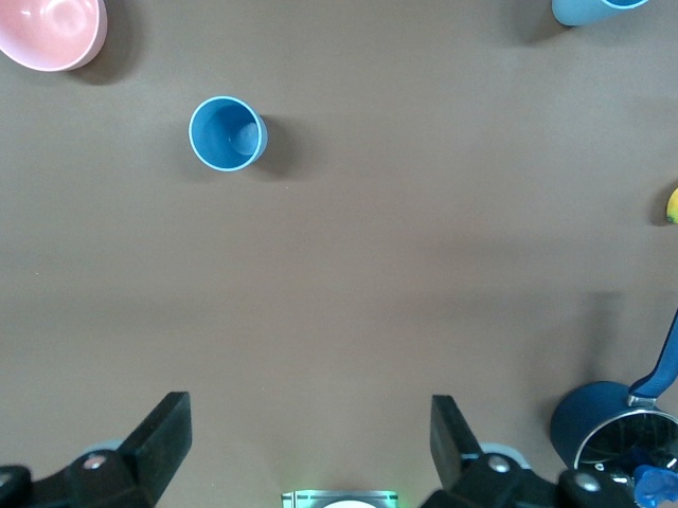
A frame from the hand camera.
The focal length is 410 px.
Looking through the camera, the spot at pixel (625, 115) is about 53.8 centimetres away.
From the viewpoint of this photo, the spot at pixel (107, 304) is 60.4 centimetres away.
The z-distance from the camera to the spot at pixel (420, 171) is 55.6 centimetres.
